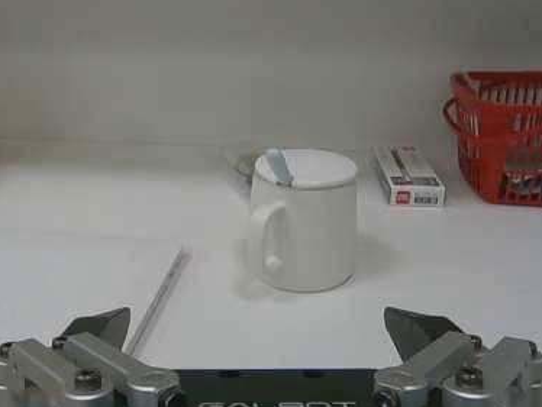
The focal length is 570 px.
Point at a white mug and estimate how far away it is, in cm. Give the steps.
Position in the image: (303, 196)
Endpoints: (301, 149), (301, 290)
Apparent size = 290 - 149 = 141 px
Physical size ≈ 11.8 cm
Distance = focal length · physical size / apparent size = 570 · 11.8 / 141 = 47.7 cm
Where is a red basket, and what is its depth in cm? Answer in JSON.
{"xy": [528, 126], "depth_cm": 56.7}
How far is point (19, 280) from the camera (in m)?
0.465
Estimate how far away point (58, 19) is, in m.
0.790
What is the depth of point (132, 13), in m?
0.770
